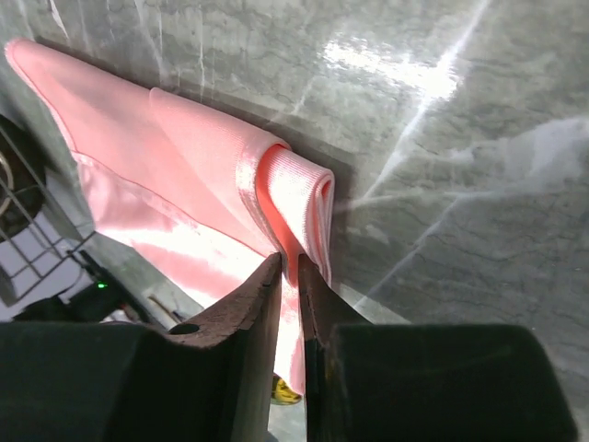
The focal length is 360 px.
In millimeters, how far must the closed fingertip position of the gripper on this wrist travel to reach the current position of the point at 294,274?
5

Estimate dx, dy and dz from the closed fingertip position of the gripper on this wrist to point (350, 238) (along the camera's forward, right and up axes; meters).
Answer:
(-0.022, 0.022, 0.012)

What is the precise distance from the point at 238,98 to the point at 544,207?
97 millimetres

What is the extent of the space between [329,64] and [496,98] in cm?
4.2

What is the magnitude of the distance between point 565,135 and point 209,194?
14.5cm

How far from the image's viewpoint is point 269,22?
100 mm

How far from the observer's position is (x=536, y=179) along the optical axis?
0.249ft

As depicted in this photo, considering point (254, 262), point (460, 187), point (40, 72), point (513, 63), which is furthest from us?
point (40, 72)

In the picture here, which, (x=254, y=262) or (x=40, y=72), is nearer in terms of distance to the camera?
(x=254, y=262)

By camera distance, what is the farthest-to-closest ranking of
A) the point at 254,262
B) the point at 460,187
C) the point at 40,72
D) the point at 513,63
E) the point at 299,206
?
the point at 40,72 > the point at 254,262 > the point at 299,206 > the point at 460,187 > the point at 513,63

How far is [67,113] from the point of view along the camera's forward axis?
0.735 feet

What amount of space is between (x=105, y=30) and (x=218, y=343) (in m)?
0.168

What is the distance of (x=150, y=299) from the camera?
18.49 inches

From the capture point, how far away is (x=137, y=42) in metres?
0.150

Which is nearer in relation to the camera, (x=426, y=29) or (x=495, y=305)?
(x=426, y=29)

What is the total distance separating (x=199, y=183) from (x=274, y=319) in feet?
0.259

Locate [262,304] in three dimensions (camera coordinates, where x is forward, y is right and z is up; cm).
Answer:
(9.8, -1.1, -2.3)

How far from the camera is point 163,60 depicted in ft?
0.476

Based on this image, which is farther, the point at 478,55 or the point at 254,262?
the point at 254,262

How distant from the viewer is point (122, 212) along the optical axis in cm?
26.8

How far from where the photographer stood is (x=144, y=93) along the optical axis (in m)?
0.158

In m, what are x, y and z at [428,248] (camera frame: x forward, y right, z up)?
(0.106, 0.037, -0.009)

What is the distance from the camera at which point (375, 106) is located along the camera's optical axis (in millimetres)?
92

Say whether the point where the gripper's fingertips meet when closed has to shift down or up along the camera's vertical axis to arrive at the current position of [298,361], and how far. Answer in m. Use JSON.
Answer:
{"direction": "down", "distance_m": 0.060}

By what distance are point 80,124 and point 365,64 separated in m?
0.205

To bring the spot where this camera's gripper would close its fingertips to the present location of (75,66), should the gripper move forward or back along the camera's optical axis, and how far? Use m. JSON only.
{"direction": "forward", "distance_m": 0.035}

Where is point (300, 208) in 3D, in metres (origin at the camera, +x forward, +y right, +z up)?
(0.117, 0.000, 0.003)
